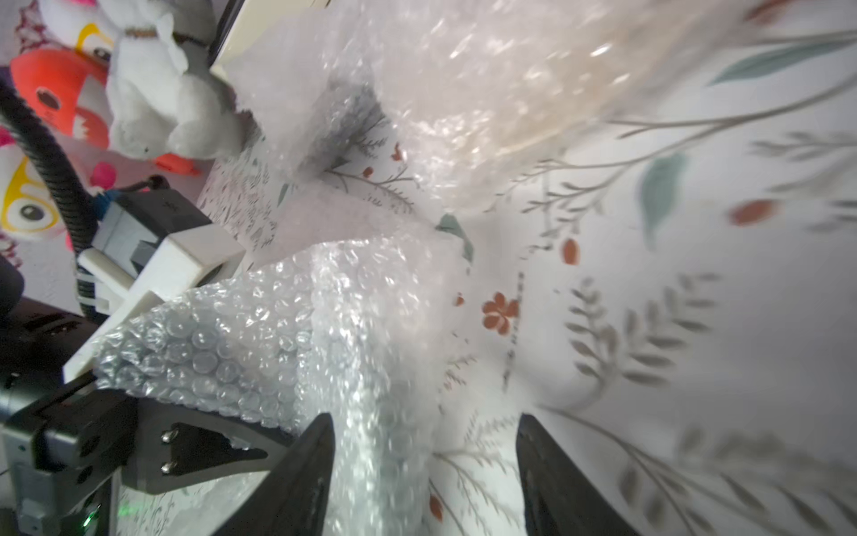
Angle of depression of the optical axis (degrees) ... 48
